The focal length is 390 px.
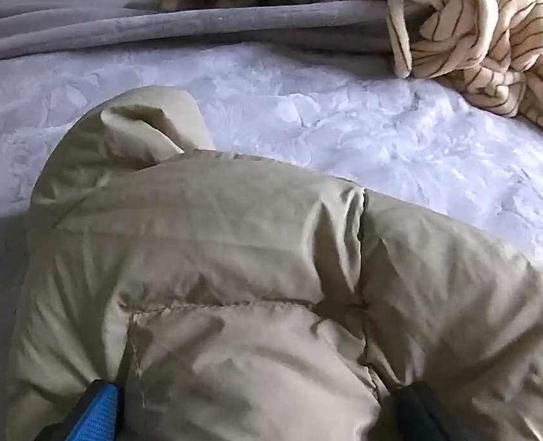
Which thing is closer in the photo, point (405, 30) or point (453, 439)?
point (453, 439)

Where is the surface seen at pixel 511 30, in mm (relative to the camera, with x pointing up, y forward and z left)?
(254, 397, -301)

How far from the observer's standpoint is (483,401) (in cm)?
10.7

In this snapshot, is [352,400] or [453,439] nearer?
[453,439]

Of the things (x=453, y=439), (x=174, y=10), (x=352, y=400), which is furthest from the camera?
(x=174, y=10)

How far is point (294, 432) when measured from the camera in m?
0.096

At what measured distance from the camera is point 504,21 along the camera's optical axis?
0.376 meters

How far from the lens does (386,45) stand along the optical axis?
43.7 centimetres

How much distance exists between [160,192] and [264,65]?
0.310m

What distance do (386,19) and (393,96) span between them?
0.293ft

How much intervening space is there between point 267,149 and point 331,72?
0.178 metres

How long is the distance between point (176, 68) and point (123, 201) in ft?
0.920

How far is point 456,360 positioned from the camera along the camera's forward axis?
0.114 metres

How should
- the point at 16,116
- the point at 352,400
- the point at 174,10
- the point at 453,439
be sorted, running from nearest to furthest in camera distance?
1. the point at 453,439
2. the point at 352,400
3. the point at 16,116
4. the point at 174,10

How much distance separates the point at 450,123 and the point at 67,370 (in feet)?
1.420

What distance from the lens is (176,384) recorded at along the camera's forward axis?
0.106 meters

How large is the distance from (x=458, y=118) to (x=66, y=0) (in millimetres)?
551

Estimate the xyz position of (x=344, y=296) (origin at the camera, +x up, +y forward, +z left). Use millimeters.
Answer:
(-25, 127, -24)

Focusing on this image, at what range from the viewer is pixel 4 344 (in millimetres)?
172

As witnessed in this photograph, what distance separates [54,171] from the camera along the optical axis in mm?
174

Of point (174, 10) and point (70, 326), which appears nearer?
point (70, 326)

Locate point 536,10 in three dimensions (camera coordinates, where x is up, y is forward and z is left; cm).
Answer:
(28.0, 36.5, -32.9)

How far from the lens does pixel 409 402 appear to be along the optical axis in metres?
0.101
